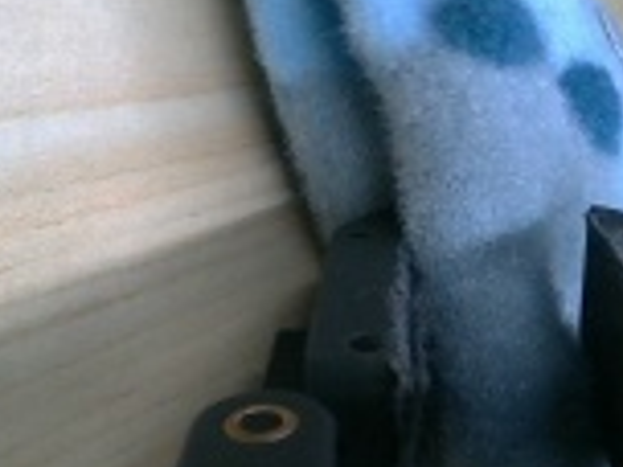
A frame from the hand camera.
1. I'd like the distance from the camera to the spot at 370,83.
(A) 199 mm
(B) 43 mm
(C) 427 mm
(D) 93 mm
D
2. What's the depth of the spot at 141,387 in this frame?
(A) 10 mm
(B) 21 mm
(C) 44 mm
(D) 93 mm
D
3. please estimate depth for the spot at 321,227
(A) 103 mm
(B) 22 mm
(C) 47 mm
A
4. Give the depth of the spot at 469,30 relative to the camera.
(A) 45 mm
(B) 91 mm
B
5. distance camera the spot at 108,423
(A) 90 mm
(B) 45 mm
A
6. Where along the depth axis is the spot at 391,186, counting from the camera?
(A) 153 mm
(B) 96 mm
B
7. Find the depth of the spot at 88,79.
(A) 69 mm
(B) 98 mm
B
